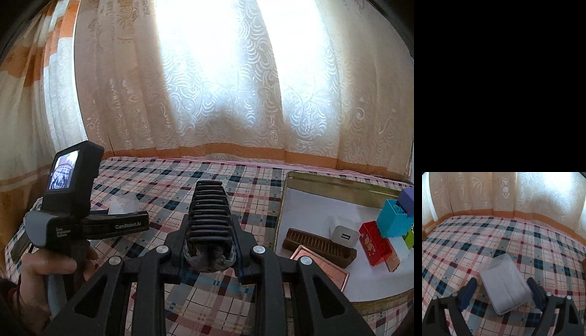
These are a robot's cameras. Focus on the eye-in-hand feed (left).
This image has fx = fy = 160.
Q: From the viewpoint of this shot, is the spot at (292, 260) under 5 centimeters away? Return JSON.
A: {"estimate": false}
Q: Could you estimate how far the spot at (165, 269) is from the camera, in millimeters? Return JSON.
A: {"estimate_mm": 66}
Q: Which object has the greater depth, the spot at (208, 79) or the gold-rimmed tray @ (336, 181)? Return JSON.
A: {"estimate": "spot at (208, 79)"}
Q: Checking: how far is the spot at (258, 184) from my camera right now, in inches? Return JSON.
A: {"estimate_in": 11.7}
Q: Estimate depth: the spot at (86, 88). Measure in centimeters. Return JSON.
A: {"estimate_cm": 38.6}
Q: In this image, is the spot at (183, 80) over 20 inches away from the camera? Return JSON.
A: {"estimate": false}
